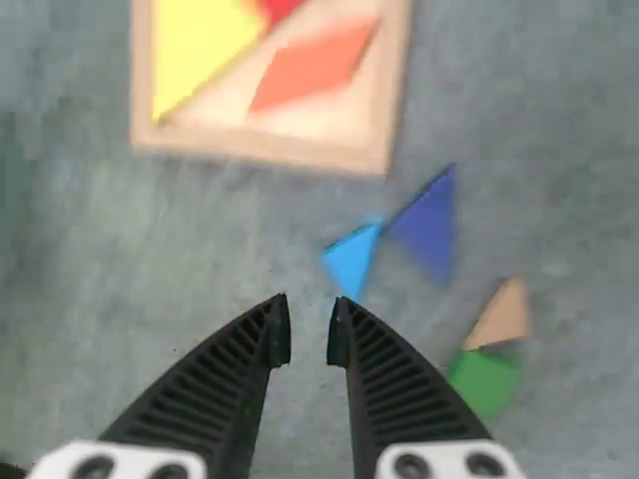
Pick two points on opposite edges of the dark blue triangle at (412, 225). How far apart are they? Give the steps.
True span: about 3.2 cm
Opposite edges: (390, 225), (453, 225)
Span in pixels = 453 - 390 = 63 px
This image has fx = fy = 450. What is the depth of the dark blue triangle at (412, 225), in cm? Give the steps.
Distance = focal length * true span / span in pixels = 450 * 3.2 / 63 = 22.9 cm
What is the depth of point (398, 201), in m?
0.24
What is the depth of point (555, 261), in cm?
24.5
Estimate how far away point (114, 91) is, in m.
0.22
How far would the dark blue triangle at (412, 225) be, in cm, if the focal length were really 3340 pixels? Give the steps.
Distance = focal length * true span / span in pixels = 3340 * 3.2 / 63 = 169.7 cm
